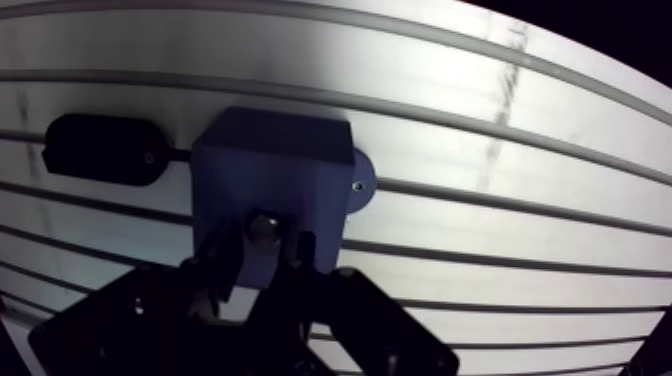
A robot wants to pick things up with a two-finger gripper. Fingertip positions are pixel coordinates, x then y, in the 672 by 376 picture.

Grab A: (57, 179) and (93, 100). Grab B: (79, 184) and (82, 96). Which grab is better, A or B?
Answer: B

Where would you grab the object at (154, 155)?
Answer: [[104, 199], [106, 86]]

